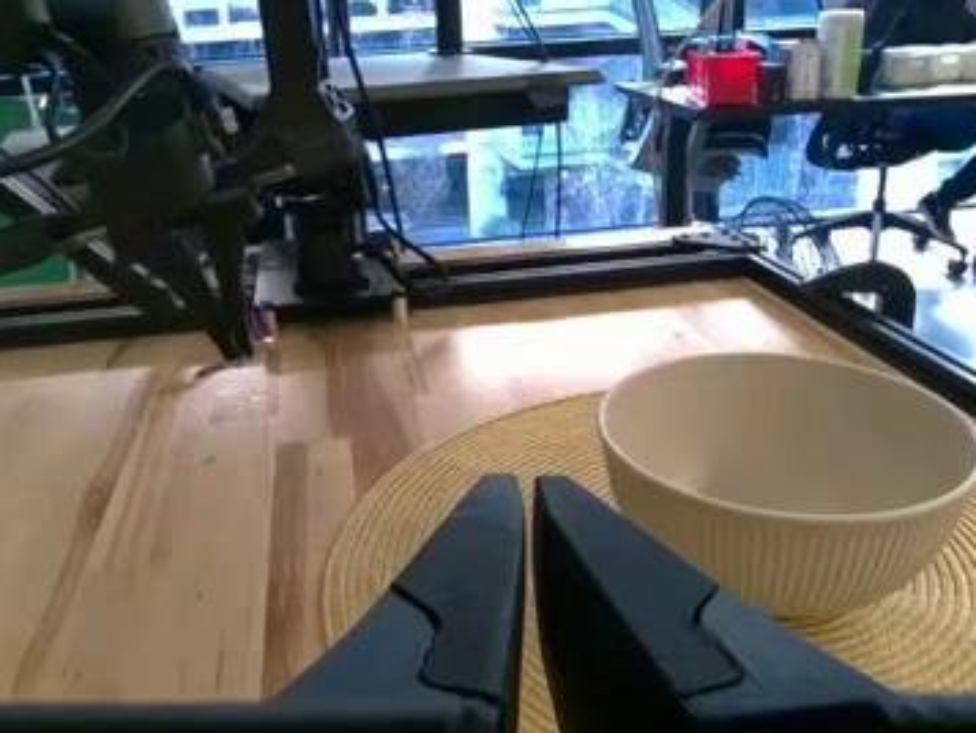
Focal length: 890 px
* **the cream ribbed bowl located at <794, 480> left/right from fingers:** 15.2 cm right
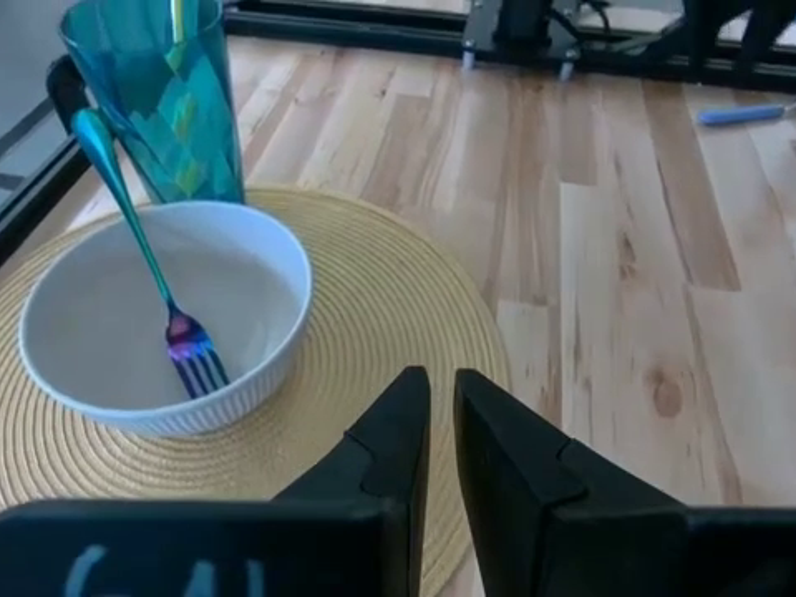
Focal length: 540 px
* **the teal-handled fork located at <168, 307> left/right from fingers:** 15.3 cm left
